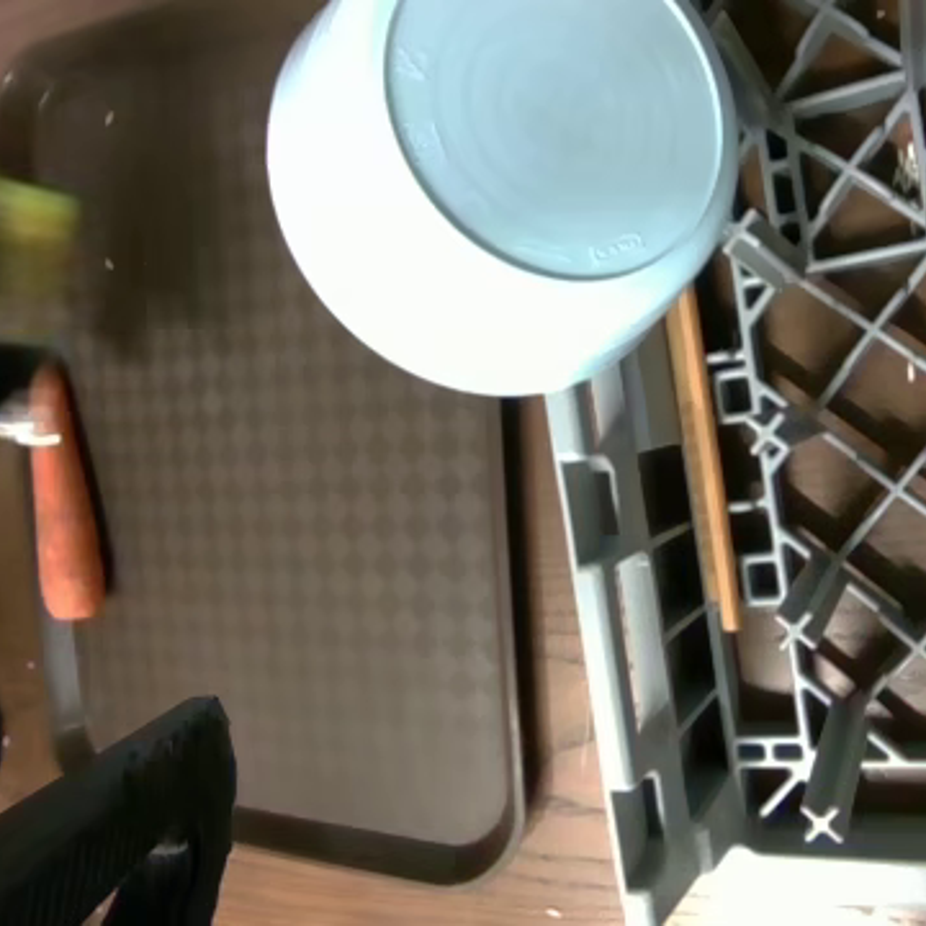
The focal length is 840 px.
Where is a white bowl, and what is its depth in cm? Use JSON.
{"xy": [505, 129], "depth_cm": 17.9}
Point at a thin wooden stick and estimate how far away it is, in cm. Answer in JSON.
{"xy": [698, 420], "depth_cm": 29.2}
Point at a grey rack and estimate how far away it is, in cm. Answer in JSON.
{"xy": [729, 775], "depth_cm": 30.6}
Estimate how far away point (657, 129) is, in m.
0.193
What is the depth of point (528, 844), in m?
0.367
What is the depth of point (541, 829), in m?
0.364
